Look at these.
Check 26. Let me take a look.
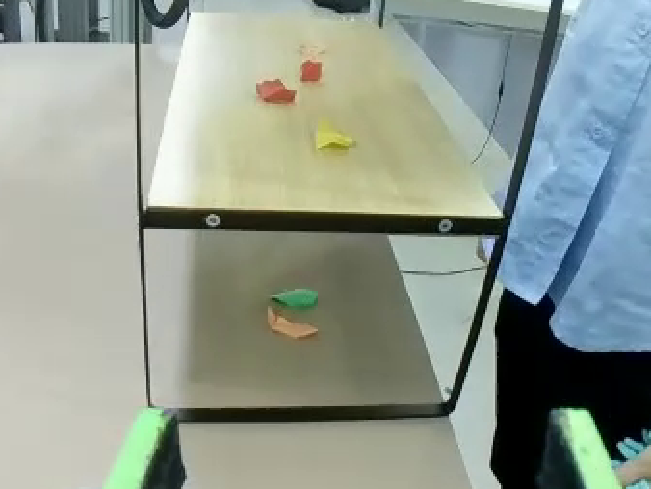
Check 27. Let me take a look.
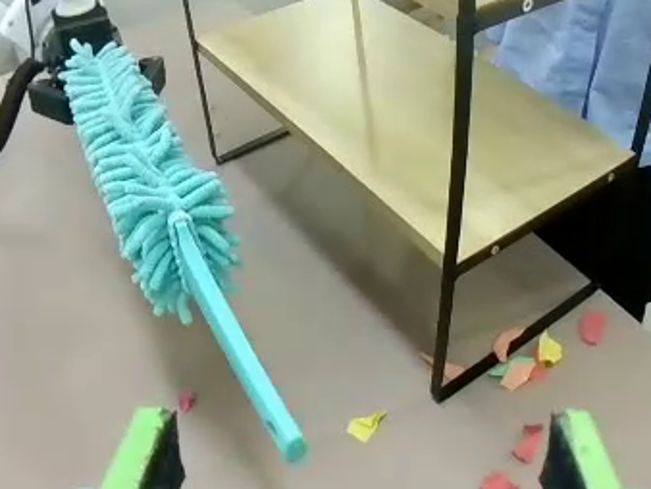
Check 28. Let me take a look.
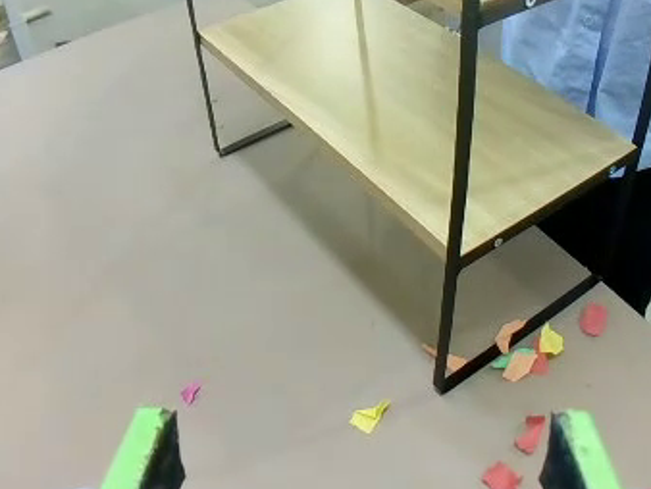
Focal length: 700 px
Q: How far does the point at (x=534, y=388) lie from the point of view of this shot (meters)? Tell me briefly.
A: Approximately 0.558 m.
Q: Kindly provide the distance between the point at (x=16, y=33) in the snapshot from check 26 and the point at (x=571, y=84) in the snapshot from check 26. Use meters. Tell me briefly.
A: The distance is about 2.758 m.
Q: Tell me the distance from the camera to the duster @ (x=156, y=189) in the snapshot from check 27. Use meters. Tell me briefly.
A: 0.419 m from the camera.
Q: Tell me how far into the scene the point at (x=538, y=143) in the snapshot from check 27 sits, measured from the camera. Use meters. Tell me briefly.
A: 0.532 m from the camera.
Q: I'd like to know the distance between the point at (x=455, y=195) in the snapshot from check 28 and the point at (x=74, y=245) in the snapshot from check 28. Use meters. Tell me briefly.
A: Just about 0.464 m.
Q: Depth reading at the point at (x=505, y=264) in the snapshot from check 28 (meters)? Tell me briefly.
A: It's roughly 0.658 m from the lens.
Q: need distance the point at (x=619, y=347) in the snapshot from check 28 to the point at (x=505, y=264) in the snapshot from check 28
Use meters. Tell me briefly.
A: Estimated: 0.139 m.
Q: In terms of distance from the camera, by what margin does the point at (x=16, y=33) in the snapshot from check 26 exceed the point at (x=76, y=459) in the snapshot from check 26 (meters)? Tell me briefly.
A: Something like 2.307 m.
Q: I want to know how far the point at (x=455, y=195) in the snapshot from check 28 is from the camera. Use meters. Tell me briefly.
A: Roughly 0.408 m.
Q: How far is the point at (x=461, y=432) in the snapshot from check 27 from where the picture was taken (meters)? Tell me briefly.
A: Close to 0.536 m.
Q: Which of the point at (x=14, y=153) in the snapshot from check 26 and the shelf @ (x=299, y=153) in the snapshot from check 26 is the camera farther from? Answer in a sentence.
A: My answer is the point at (x=14, y=153) in the snapshot from check 26.
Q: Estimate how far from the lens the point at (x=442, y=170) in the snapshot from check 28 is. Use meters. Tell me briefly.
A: It's about 0.514 m away.
